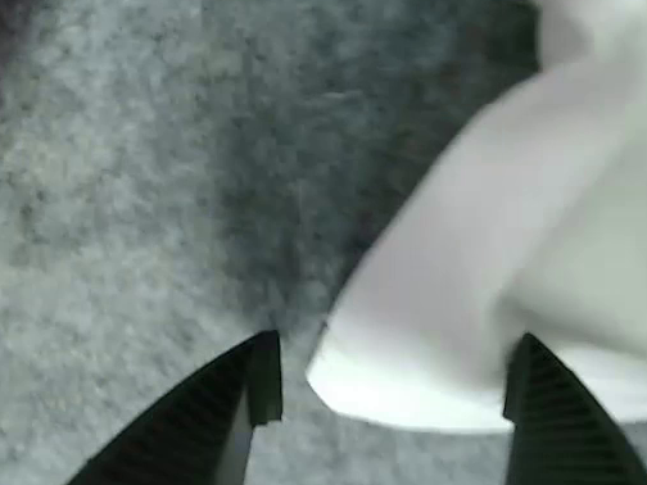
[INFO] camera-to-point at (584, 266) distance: 11.4 centimetres.
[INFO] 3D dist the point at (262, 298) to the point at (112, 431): 5.1 centimetres.
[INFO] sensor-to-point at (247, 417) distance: 11.0 centimetres.
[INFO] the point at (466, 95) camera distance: 11.2 centimetres.
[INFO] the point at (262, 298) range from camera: 12.5 centimetres.
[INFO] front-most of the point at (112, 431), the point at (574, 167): The point at (574, 167).
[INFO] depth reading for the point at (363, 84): 11.1 centimetres.
